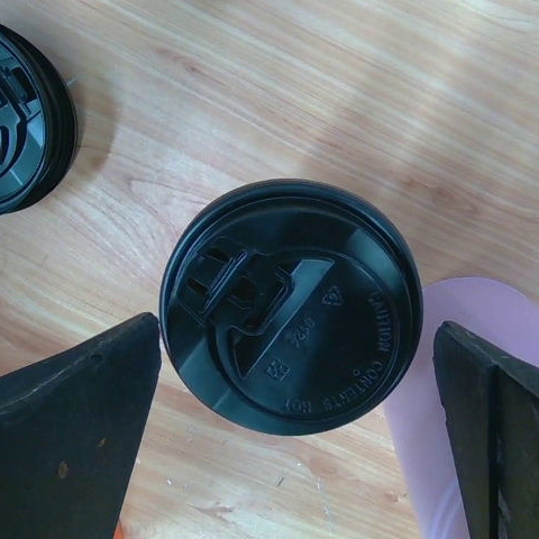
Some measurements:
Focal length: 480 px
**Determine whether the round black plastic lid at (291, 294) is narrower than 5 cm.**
no

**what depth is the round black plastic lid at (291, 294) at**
Estimated at 15 cm.

